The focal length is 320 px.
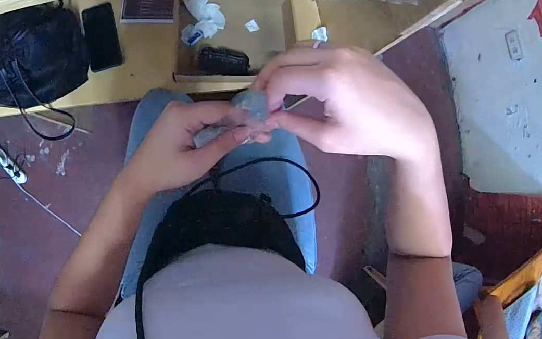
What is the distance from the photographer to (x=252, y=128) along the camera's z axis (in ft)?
0.991

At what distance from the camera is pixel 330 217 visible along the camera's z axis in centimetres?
128.5

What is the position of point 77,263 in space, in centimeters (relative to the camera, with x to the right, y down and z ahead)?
(-19.9, 10.9, 28.8)

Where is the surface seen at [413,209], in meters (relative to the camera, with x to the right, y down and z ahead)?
(0.142, 0.043, 0.292)

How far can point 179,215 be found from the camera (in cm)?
42.3

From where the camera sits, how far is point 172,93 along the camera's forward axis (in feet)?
2.044

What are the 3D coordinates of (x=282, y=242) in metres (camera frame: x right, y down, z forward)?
(0.020, 0.105, 0.458)

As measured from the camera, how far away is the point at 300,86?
0.232 meters

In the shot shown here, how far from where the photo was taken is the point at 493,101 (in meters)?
1.238

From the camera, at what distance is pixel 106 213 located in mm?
284

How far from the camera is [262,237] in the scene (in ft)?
1.469

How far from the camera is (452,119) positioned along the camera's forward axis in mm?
1554

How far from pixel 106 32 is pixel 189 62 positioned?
0.218 meters
